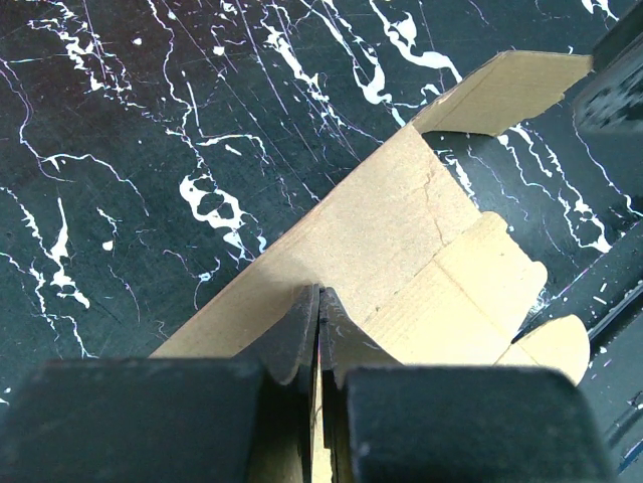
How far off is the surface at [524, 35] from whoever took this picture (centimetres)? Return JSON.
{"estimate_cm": 27.0}
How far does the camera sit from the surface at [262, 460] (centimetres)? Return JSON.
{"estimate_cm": 4.4}
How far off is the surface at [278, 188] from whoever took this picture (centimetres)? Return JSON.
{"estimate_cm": 23.8}
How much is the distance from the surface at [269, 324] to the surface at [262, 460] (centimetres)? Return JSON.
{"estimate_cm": 10.4}
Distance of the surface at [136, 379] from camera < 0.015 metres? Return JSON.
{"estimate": false}
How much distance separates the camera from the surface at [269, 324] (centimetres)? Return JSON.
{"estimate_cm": 14.7}
